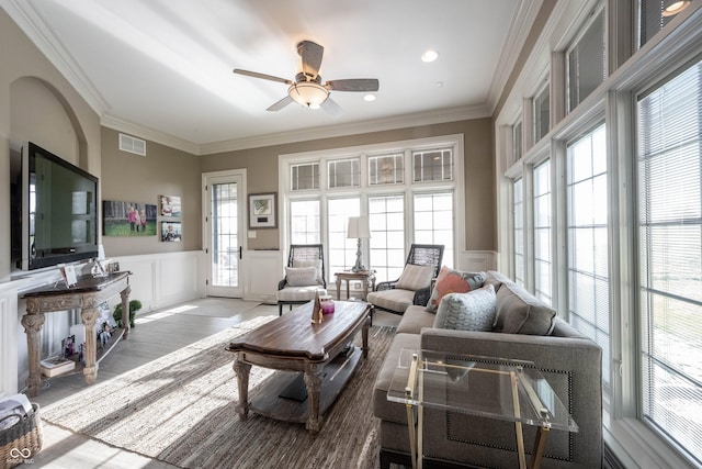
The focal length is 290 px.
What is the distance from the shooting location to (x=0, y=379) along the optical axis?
2.06 metres

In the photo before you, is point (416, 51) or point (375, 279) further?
point (375, 279)

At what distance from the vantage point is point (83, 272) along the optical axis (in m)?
3.39

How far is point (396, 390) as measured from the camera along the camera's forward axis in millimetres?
1185

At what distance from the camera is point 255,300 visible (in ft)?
17.9

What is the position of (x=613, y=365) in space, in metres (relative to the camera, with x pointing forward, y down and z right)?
(1.40, 0.63, 1.28)

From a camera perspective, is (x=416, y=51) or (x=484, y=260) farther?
(x=484, y=260)

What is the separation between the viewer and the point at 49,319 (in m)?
2.83

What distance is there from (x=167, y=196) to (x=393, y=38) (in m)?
4.57

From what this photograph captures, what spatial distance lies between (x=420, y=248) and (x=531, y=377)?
3060 mm

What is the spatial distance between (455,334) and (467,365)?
151 millimetres

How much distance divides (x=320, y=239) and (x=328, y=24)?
3.35m

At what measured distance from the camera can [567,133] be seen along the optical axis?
6.29 feet

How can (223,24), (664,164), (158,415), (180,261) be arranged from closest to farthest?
(664,164) → (158,415) → (223,24) → (180,261)

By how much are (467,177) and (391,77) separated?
1.88 m

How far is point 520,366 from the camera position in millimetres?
1316

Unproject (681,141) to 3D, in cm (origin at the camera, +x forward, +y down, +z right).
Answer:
(110, -36, 127)

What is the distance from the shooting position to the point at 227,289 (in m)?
5.67

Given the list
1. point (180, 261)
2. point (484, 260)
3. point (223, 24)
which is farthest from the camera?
point (180, 261)

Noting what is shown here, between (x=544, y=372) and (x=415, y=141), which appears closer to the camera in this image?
(x=544, y=372)

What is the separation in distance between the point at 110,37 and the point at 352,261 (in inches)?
157

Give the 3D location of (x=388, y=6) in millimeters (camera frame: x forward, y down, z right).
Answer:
(2271, -1802, 299)

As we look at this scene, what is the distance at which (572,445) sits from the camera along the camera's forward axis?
1281 millimetres
